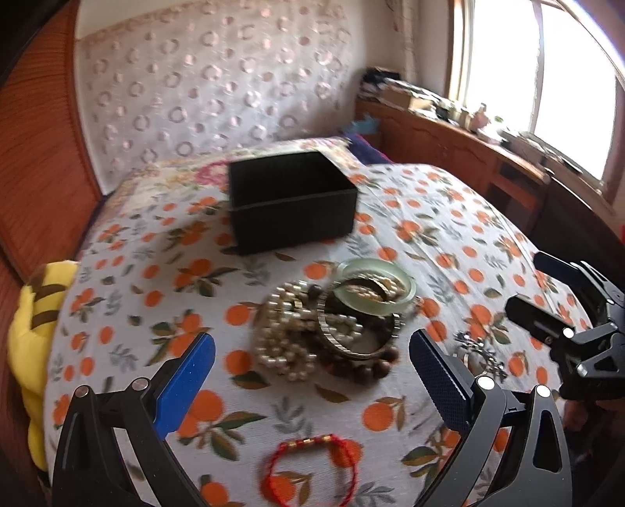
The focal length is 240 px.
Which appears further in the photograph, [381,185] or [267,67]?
[267,67]

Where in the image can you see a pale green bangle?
(377, 287)

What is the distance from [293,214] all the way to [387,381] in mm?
162

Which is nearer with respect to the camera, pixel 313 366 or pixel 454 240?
pixel 313 366

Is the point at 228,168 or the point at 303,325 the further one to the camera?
the point at 228,168

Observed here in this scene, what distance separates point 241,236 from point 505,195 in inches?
64.78

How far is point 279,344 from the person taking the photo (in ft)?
0.537

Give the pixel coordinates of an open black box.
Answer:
(292,203)

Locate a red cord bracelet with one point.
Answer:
(313,468)

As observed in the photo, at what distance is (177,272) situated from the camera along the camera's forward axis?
0.727 feet

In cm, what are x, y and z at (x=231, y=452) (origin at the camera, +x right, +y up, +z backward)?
(-5.2, -12.1, -11.3)

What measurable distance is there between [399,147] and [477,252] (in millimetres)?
1717

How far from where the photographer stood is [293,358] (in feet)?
0.514

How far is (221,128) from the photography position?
1.693 metres

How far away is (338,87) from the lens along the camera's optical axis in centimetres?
174.3

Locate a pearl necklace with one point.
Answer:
(287, 343)

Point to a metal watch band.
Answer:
[358, 332]

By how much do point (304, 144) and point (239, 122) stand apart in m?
0.887

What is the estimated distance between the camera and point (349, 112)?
1943 mm

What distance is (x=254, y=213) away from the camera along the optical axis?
20.4 centimetres

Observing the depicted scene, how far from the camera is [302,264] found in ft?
0.759

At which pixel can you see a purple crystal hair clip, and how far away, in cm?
[479,351], 14.9 cm

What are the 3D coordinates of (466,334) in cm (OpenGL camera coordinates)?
(13.1, -5.9, -16.7)
